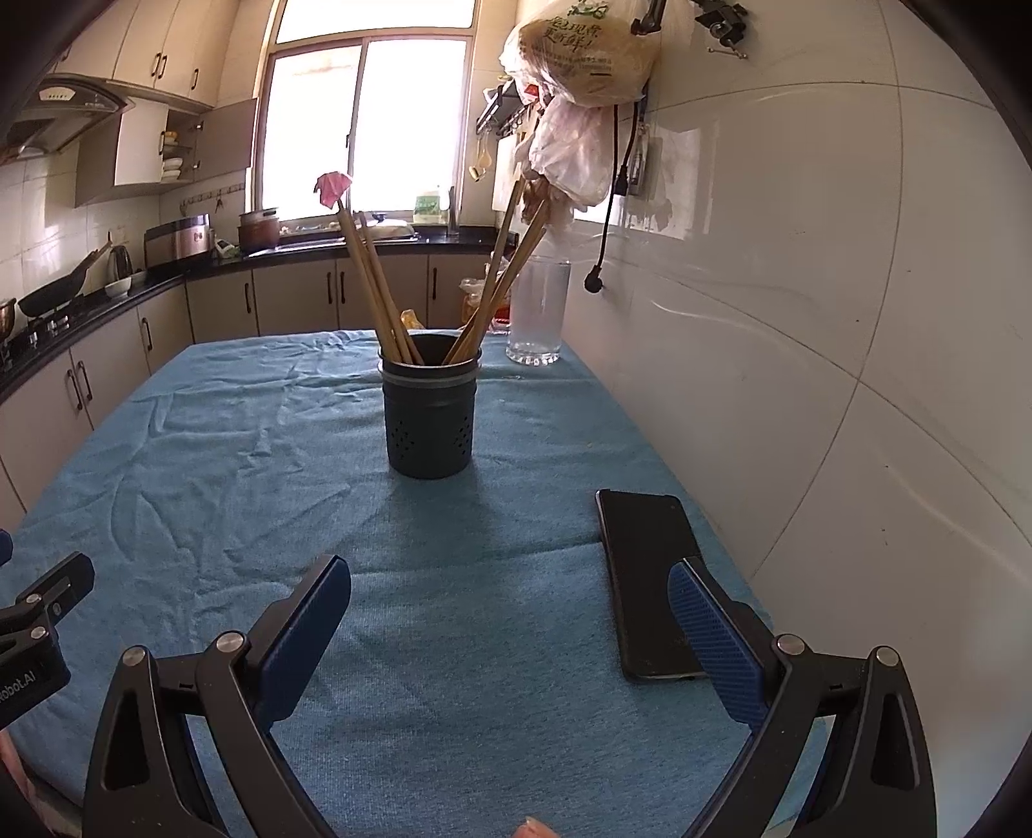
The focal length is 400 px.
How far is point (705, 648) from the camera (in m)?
0.082
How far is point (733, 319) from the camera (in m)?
0.403
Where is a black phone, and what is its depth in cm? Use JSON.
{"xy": [646, 530], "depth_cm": 27.9}
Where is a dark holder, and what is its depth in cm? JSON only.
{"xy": [427, 403], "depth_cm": 28.4}
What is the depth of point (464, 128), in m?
1.507
